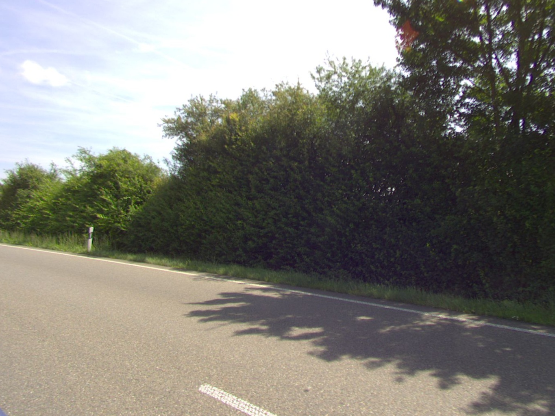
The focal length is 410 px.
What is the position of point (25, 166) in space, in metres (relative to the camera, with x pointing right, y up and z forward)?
(-17.77, 2.87, 30.26)

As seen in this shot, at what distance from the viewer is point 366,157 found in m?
10.5

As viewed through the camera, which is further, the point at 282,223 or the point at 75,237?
the point at 75,237

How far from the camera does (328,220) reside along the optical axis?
9.90 meters

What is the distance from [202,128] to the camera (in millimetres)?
15279

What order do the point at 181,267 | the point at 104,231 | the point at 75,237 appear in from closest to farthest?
1. the point at 181,267
2. the point at 104,231
3. the point at 75,237

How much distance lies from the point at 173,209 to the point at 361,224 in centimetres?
856

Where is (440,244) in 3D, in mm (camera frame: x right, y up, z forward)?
(3826, -825, 9235)

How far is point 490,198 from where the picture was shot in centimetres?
784

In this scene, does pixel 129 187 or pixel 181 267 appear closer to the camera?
pixel 181 267

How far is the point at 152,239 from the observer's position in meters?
15.4

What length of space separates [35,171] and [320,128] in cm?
2524

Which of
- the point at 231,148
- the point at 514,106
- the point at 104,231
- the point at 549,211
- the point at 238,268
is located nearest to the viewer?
the point at 549,211

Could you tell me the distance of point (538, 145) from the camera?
729cm

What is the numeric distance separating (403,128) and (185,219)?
7.99 metres

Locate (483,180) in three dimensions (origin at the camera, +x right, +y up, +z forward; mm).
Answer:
(4253, 553, 8071)

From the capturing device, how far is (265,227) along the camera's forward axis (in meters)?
11.8

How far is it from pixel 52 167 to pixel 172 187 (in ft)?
58.7

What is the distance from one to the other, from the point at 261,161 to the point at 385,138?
430cm

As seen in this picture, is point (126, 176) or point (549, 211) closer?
point (549, 211)

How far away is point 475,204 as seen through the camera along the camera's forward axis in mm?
8172

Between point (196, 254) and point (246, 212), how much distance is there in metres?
3.15

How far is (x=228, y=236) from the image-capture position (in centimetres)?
1281
